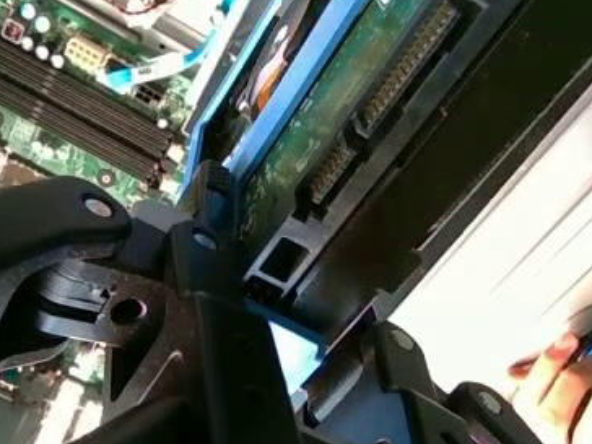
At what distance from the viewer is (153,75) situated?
31.5 cm

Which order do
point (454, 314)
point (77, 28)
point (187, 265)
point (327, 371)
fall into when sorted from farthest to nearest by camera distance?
point (454, 314)
point (77, 28)
point (327, 371)
point (187, 265)

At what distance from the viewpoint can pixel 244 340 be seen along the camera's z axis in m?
0.091

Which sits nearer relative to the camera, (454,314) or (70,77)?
(70,77)

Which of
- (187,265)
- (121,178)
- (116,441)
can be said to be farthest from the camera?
(121,178)

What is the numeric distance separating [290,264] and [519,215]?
325mm

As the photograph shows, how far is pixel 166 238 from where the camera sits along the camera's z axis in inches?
4.64

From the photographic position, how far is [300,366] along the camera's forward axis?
134 mm

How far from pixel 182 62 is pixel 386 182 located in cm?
21.3

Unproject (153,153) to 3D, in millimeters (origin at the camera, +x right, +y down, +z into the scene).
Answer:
(-85, -40, 381)

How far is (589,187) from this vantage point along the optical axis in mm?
419

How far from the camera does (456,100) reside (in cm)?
11.8

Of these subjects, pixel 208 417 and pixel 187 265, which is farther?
pixel 187 265

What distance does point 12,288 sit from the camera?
0.291 feet

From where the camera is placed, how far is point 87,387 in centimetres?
47.2

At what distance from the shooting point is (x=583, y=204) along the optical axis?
1.389 ft

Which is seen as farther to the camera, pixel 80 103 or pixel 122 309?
pixel 80 103

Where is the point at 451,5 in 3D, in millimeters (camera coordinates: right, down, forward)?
(25, -36, 113)

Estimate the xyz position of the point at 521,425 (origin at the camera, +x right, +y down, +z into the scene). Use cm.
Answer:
(4.1, 3.7, 12.0)

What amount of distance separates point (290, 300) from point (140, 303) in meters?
0.038

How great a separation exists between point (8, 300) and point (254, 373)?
1.48 inches

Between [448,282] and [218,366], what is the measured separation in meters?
0.385

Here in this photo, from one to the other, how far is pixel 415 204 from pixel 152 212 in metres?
0.051
